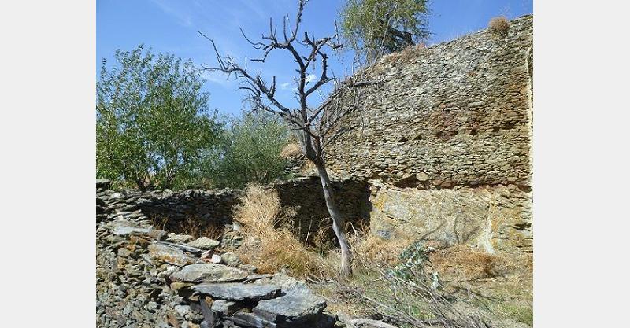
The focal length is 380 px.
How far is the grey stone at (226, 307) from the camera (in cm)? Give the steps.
Edges: (211, 305), (238, 309)
Actual size ≈ 14.3 cm
Apparent size = √((238 - 211)² + (309 - 305)²) = 27 px
Distance from the camera = focal length × actual size / apparent size = 380 × 14.3 / 27 = 201.3 cm
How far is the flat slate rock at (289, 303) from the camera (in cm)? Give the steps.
Edges: (252, 309), (326, 302)
Actual size ≈ 35.1 cm
Apparent size = √((326 - 252)² + (309 - 302)²) = 74 px
Distance from the camera = focal length × actual size / apparent size = 380 × 35.1 / 74 = 180.2 cm
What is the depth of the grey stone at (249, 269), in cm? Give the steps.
Edges: (239, 265), (257, 270)
Actual size ≈ 12.8 cm
Apparent size = √((257 - 239)² + (270 - 265)²) = 19 px
Distance from the camera = focal length × actual size / apparent size = 380 × 12.8 / 19 = 256.0 cm
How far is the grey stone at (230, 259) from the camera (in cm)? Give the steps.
Edges: (221, 259), (239, 259)
Actual size ≈ 13.5 cm
Apparent size = 239 - 221 = 18 px
Distance from the camera = focal length × actual size / apparent size = 380 × 13.5 / 18 = 285.0 cm
